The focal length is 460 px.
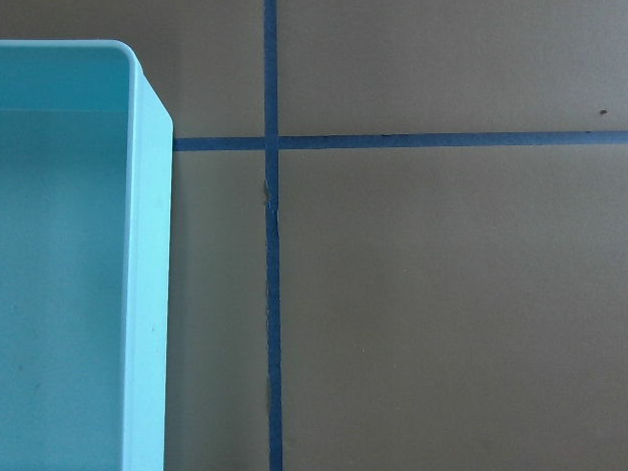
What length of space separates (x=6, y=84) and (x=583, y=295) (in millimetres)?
452

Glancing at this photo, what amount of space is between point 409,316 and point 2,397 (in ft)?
1.037

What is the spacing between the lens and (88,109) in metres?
0.356

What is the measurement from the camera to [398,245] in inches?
14.29

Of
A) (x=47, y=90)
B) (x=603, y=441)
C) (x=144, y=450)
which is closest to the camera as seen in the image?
(x=144, y=450)

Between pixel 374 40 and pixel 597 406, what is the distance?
0.338m

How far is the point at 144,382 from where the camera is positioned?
29.0cm

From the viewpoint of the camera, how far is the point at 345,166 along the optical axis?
1.194ft

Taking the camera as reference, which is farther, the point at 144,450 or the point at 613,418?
the point at 613,418

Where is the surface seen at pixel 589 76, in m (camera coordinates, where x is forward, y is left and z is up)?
(0.369, -0.221, 0.127)

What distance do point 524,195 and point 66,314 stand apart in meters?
0.366

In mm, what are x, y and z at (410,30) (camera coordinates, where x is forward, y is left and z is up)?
(368, -77, 163)

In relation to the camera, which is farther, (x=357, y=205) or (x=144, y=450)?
(x=357, y=205)

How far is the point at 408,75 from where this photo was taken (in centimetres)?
36.7

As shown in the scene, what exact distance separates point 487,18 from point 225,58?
0.211 metres

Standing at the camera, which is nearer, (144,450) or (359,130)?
(144,450)

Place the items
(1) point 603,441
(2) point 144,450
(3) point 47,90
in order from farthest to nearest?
(1) point 603,441 → (3) point 47,90 → (2) point 144,450

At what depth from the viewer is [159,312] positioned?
32.6 centimetres

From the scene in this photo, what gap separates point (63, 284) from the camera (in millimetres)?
354

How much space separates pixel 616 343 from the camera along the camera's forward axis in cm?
36.4

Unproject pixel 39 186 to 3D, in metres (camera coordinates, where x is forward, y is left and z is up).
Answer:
(0.356, 0.211, 0.037)

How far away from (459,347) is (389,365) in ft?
0.186

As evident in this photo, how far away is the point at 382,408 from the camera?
14.14 inches
